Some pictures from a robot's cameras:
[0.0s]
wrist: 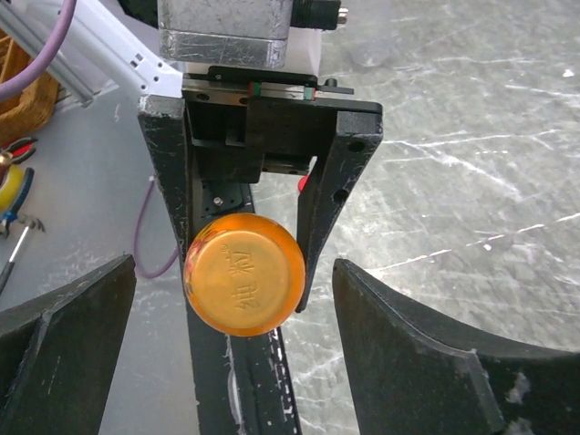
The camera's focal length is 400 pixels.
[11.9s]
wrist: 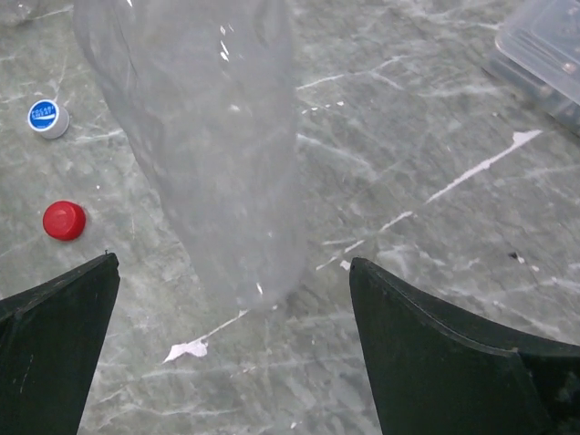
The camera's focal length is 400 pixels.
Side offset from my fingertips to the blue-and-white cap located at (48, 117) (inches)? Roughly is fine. 6 inches to the left.
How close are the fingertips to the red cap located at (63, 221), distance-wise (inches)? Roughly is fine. 9 inches.
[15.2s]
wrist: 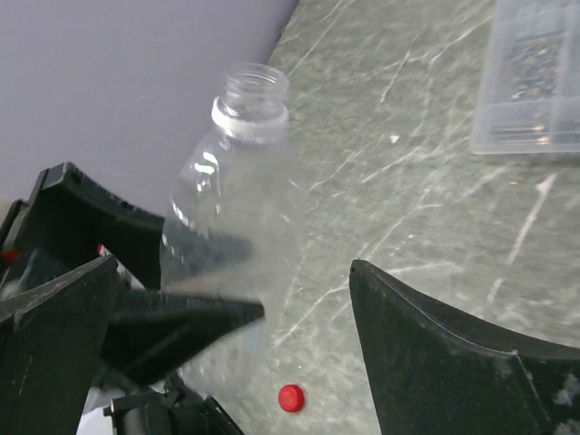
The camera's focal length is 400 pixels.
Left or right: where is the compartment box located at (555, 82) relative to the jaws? Right.
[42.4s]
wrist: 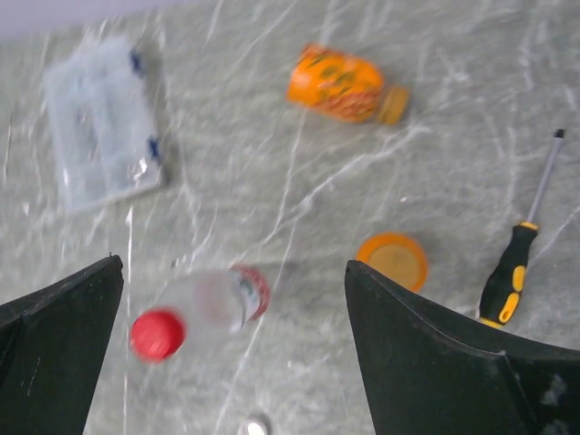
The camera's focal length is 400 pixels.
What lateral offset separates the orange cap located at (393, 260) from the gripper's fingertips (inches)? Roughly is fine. 5 inches to the right.
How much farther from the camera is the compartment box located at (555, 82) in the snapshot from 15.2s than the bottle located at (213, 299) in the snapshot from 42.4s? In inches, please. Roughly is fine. 3 inches.
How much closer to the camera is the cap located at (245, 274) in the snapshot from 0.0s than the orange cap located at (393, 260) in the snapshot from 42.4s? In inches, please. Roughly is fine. 6 inches.
